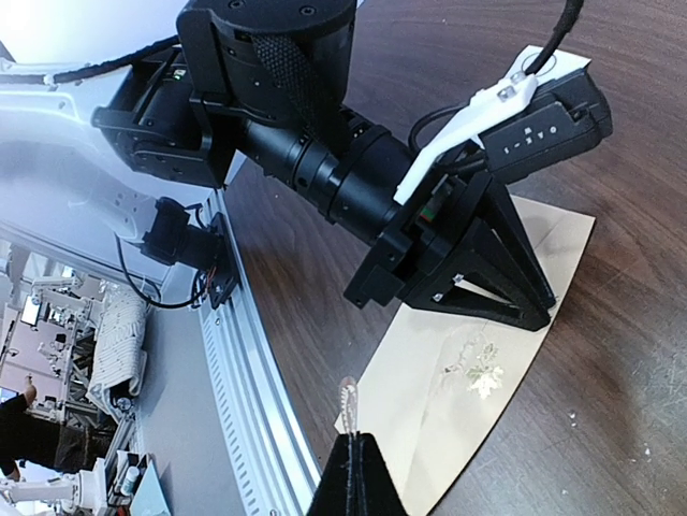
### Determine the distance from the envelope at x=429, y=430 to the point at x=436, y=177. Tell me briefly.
roughly 6.4 in

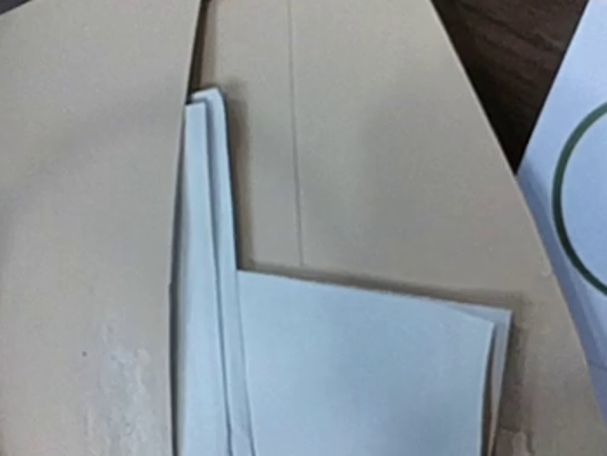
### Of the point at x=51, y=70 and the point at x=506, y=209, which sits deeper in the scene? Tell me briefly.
the point at x=51, y=70

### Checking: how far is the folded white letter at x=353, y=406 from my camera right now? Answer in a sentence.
That's 3.6 in.

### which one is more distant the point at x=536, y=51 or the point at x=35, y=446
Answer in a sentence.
The point at x=35, y=446 is further.

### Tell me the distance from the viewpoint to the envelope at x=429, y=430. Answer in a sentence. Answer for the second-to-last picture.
It's roughly 8.6 in from the lens.

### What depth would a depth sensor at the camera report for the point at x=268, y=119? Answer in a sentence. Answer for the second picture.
It's roughly 4.0 in from the lens.

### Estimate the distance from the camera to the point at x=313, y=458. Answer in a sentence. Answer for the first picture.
Its depth is about 11.1 in.

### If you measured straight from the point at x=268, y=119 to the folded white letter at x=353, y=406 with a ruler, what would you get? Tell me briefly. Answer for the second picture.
approx 2.0 in

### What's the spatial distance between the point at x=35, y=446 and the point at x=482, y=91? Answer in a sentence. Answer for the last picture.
My estimate is 5.2 in.

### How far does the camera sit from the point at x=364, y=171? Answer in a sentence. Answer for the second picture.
Its depth is about 3.7 in.

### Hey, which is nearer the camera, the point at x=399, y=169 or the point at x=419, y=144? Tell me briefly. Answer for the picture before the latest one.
the point at x=399, y=169

